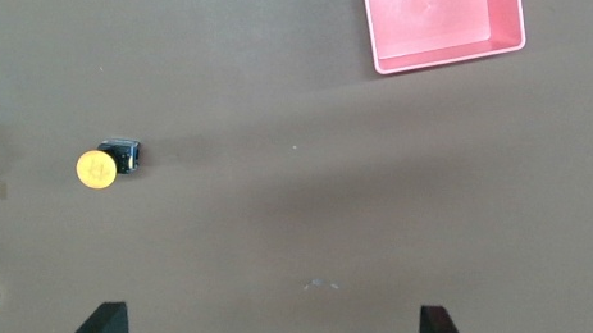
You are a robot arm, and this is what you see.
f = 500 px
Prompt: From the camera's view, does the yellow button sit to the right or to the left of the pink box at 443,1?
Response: left

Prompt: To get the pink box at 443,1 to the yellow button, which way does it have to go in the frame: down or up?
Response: down

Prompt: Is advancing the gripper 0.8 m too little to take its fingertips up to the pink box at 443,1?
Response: no

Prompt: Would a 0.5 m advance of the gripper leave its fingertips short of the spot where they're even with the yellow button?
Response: no

